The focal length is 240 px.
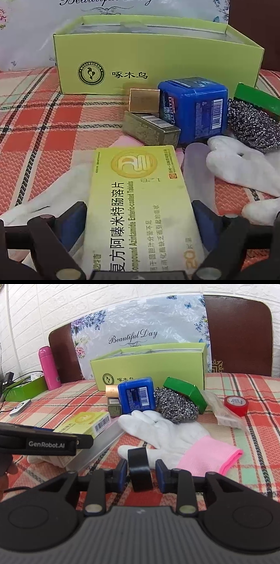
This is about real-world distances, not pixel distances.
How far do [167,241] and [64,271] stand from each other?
0.073 metres

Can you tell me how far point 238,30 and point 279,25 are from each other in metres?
0.111

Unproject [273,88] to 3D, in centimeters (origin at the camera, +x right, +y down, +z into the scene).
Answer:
(24.7, -9.7, 38.3)

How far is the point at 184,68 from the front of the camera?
0.295 meters

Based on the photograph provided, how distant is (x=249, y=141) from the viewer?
0.743 feet

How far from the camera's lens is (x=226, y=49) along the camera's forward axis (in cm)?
27.5

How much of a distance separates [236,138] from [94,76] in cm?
19.4

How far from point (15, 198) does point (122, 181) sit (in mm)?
103

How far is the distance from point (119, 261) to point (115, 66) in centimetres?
24.5

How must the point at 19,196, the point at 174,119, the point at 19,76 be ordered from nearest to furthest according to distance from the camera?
the point at 19,196 → the point at 174,119 → the point at 19,76

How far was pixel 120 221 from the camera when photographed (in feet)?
0.412

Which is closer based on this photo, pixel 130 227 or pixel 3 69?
pixel 130 227

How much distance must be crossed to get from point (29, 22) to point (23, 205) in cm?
37.9

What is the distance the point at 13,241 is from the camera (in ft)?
0.264

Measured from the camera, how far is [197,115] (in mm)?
220

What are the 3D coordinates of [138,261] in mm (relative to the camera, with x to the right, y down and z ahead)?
(-1, 61, 110)

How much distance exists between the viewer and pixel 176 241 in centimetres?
12.1

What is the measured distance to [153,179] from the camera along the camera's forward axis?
154 millimetres

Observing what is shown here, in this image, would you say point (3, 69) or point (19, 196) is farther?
point (3, 69)

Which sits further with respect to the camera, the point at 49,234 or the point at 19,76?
the point at 19,76

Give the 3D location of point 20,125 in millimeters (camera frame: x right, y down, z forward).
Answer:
(-145, -18, 262)

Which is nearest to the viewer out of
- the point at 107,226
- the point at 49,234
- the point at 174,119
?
the point at 49,234

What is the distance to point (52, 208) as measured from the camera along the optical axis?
0.165 metres
